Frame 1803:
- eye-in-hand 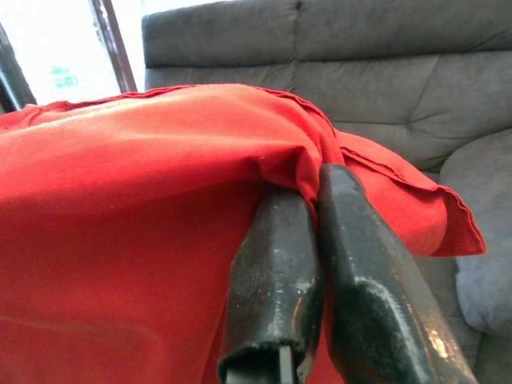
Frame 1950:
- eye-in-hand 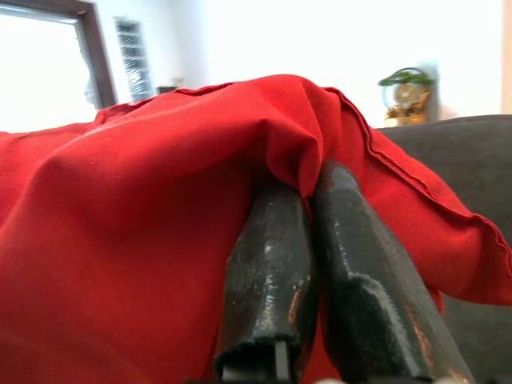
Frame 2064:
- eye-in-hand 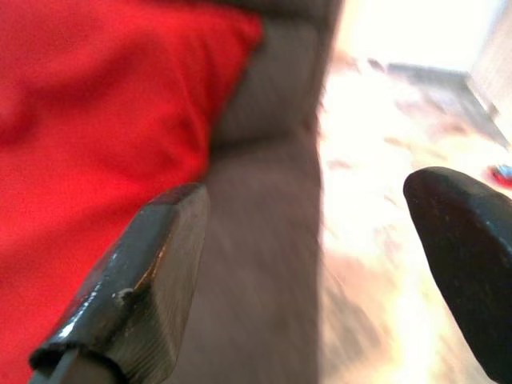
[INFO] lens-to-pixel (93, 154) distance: 0.366 metres
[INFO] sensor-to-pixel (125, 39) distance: 0.354 metres
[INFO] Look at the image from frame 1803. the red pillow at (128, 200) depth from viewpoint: 0.078 metres
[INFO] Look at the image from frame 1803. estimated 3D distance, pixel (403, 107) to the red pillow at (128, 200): 0.945 metres
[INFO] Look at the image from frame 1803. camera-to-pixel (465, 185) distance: 0.710 metres
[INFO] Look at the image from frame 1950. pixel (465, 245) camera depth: 0.099 metres
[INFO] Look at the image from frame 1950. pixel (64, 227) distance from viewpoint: 0.074 metres
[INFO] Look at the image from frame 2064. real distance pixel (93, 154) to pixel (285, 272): 0.250 metres
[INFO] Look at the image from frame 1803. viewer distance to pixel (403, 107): 0.888 metres
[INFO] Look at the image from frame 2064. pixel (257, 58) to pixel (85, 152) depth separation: 0.064 metres
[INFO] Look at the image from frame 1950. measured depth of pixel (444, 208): 0.103 metres
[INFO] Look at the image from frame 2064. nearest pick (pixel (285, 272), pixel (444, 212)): pixel (444, 212)
